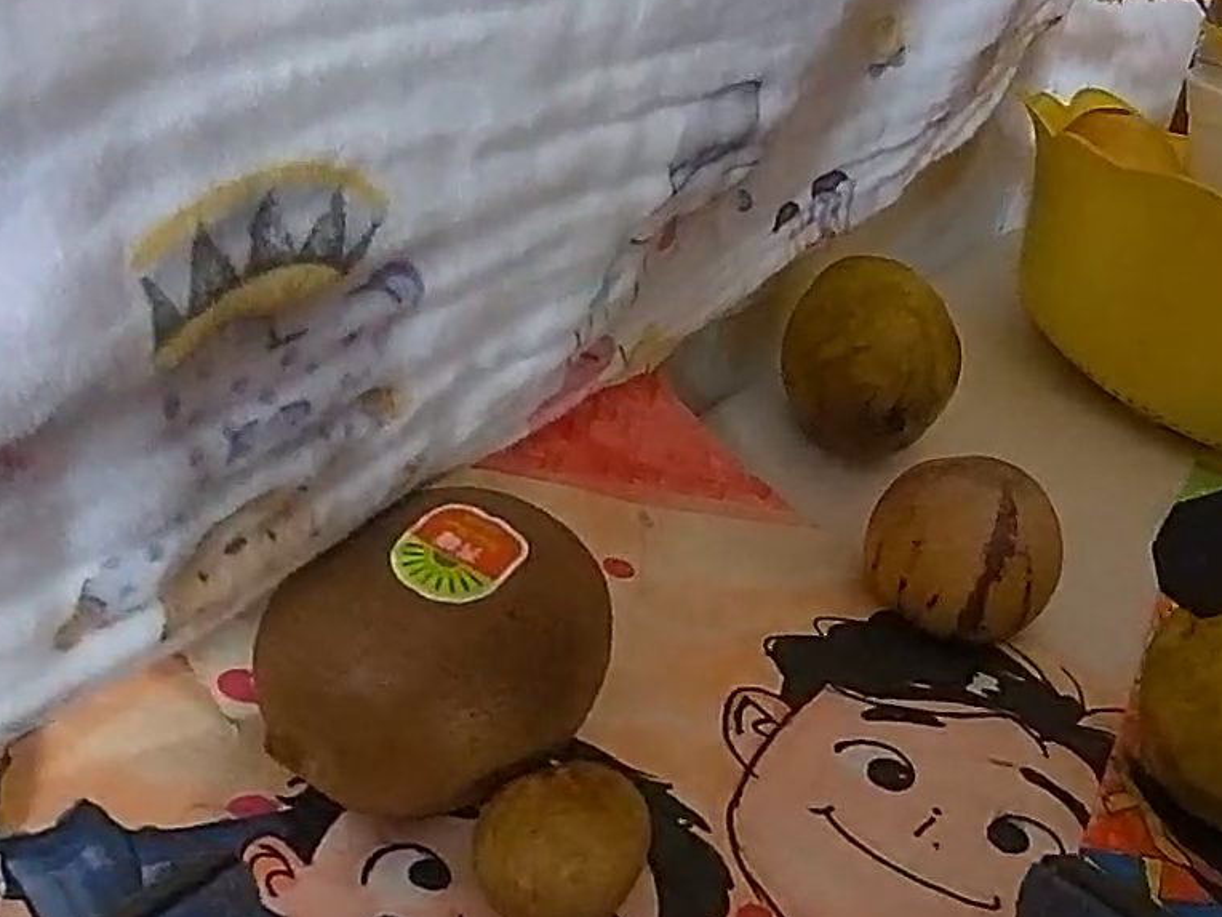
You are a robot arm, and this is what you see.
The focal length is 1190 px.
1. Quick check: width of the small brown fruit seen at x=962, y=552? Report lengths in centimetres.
4.8 centimetres.
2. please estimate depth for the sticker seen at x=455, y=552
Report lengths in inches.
7.1 inches.
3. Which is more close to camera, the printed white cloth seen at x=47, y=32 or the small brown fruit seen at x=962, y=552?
The printed white cloth.
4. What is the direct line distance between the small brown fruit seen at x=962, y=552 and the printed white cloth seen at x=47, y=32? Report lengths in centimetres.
22.2 centimetres.
